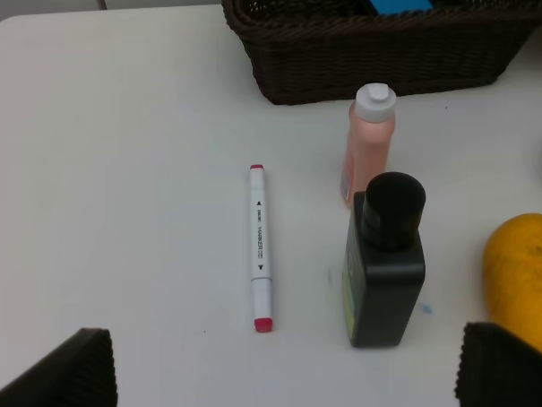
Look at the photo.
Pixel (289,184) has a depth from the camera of 47.4cm.
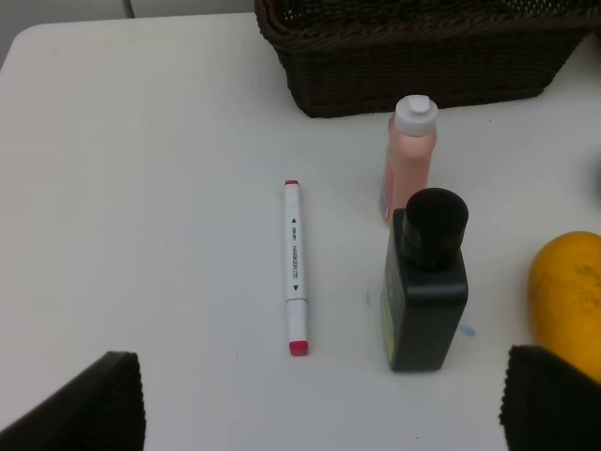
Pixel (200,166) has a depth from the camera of 49.8cm.
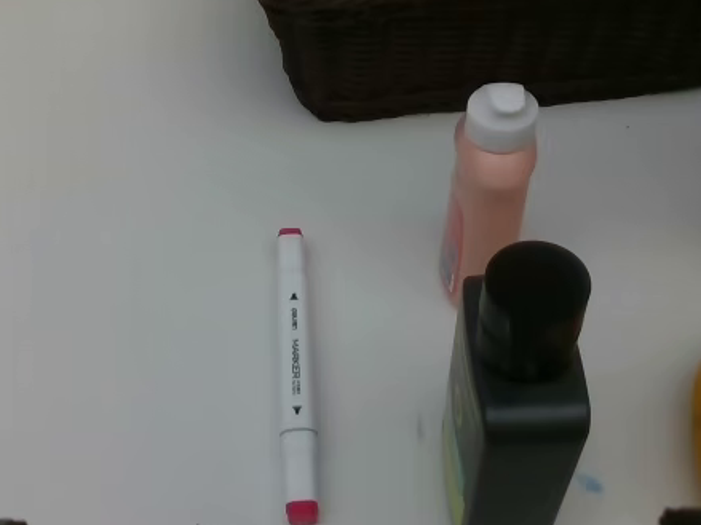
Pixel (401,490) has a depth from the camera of 39.5cm.
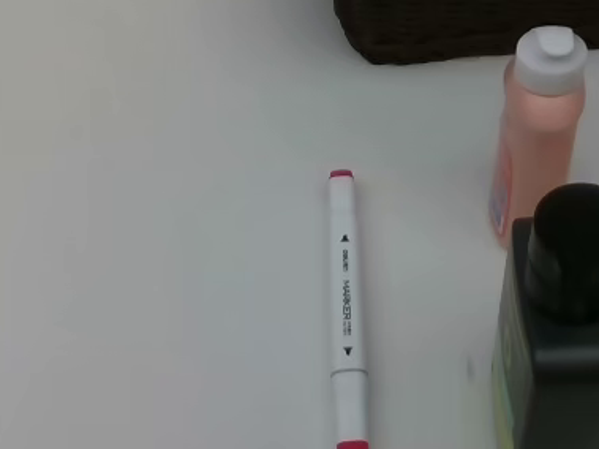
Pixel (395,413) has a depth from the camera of 39.9cm.
